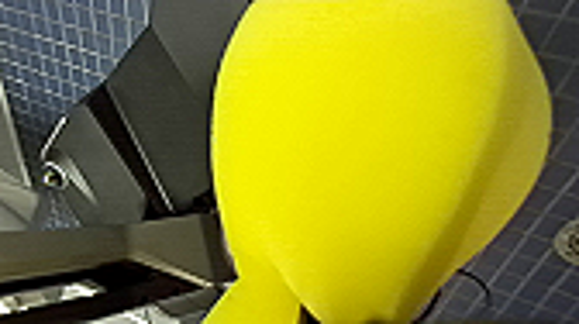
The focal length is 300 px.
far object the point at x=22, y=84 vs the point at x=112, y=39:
the point at x=22, y=84
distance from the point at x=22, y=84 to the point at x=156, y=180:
0.651 m
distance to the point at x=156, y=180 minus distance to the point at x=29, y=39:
-0.246 m
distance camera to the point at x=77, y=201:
0.574 m
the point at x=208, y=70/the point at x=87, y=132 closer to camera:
the point at x=208, y=70
